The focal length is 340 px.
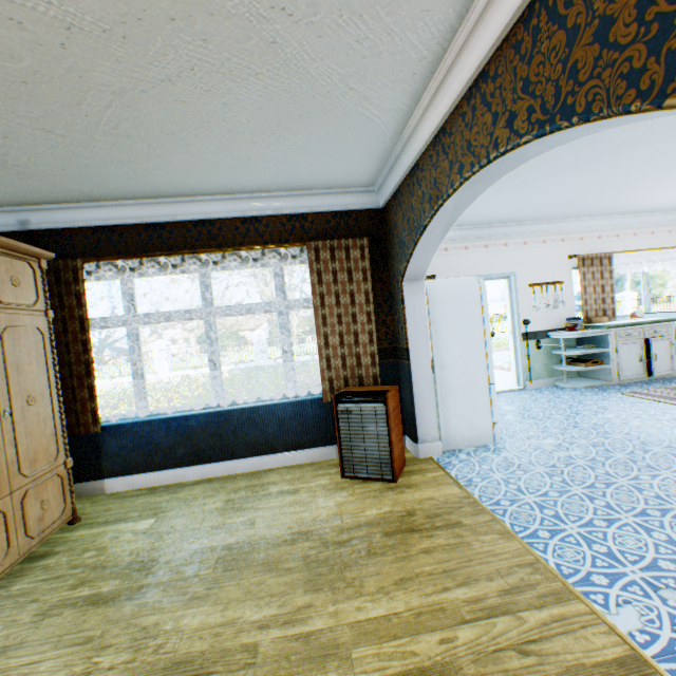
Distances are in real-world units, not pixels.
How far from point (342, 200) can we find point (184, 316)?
233cm

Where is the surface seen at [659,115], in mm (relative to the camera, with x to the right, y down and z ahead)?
(1189, -822, 1250)

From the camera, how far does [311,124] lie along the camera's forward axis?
8.72 feet

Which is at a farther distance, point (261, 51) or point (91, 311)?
point (91, 311)

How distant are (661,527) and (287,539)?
2.64m

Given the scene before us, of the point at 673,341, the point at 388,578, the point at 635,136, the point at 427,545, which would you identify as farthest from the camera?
the point at 673,341

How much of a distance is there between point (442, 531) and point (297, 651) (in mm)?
1283

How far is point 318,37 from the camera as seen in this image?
1.88 m

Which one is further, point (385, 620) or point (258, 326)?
point (258, 326)

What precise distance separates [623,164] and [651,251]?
4.04 meters

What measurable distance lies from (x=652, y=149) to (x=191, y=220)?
207 inches

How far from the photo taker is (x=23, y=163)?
278cm

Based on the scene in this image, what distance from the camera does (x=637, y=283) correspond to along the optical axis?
204 feet

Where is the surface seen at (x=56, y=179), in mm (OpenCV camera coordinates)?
(-2565, -1449, 3080)

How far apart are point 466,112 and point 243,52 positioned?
1390mm

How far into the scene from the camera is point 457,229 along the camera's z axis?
6262 mm

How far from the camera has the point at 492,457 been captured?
3689 mm

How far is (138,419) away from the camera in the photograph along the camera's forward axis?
3.87m

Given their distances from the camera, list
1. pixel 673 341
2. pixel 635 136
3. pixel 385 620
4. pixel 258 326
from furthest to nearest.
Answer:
pixel 258 326 → pixel 673 341 → pixel 635 136 → pixel 385 620

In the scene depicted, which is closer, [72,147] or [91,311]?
[72,147]

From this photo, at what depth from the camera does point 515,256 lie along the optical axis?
6.53 m

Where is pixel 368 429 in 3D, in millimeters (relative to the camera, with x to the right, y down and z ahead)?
(306, 928, 3434)

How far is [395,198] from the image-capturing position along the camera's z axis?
367 cm
